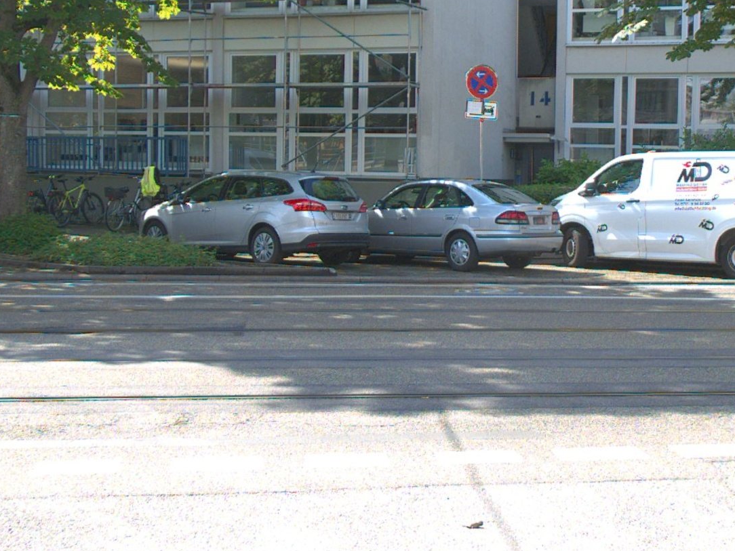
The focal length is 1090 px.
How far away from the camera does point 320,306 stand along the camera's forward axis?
12.3m

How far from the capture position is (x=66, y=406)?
23.4 feet

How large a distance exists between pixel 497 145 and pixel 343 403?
79.4 feet

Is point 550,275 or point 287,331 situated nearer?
point 287,331

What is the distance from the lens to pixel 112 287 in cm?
1443

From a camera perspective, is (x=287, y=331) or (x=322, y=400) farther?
(x=287, y=331)

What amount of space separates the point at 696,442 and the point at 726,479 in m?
0.74

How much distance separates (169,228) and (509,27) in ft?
52.3

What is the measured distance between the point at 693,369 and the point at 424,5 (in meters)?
18.1

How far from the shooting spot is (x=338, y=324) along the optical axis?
428 inches

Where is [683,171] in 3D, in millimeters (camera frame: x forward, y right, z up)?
(17336, 5104, 1591)

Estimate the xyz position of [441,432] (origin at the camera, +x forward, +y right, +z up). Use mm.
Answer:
(6557, 438, -893)

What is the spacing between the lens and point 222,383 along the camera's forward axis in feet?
25.9

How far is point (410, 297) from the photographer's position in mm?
13186

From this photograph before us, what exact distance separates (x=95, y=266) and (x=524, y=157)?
62.7 feet

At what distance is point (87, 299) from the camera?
1299cm

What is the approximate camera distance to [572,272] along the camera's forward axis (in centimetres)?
1769

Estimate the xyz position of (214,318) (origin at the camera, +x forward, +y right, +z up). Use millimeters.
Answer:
(11233, -1540, -414)

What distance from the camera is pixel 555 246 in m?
17.7

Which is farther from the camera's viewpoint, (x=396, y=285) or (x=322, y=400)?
(x=396, y=285)

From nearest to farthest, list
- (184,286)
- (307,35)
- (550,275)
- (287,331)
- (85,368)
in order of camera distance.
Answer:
(85,368) < (287,331) < (184,286) < (550,275) < (307,35)

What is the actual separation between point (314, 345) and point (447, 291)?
5236mm

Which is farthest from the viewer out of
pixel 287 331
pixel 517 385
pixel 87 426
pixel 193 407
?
pixel 287 331
